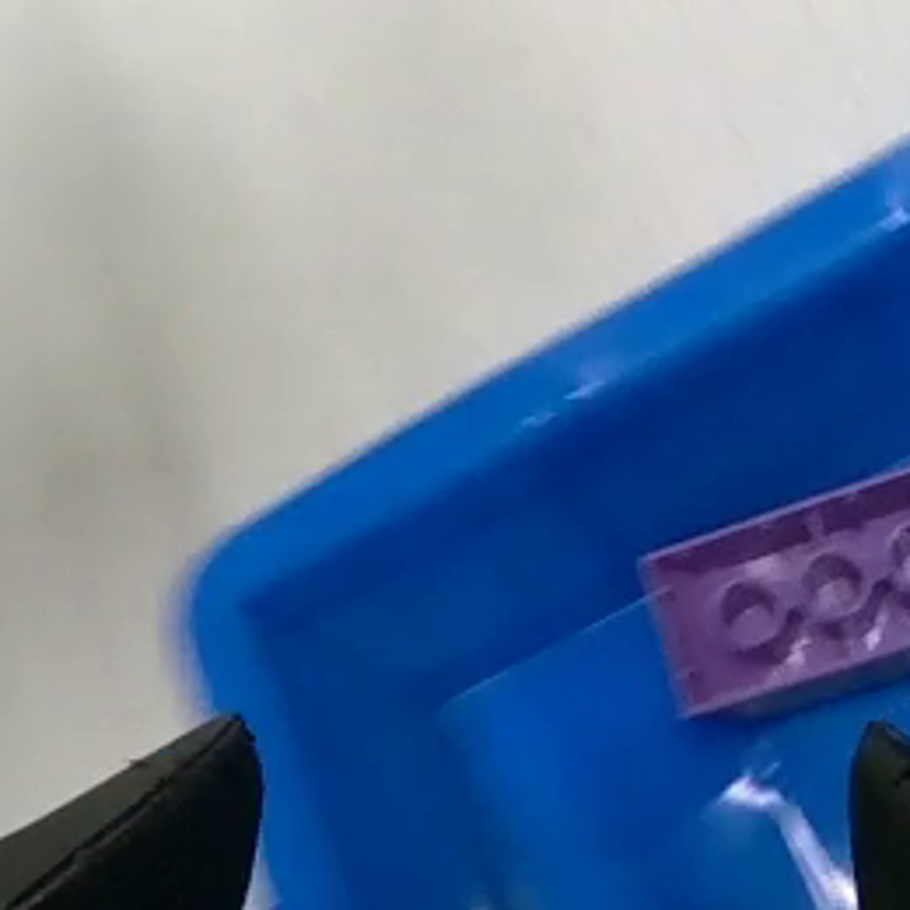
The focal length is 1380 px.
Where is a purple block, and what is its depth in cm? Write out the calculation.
Pixel: (859, 582)
Opposite edges: (807, 500), (867, 679)
Span in the image = sqrt((867 - 807)**2 + (679 - 500)**2) = 189 px
Actual span ~ 3.3 cm
Depth = focal length * actual span / span in the image = 1380 * 3.3 / 189 = 24.1 cm
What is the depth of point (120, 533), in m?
0.32
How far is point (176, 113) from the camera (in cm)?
35.4
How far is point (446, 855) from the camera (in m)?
0.24
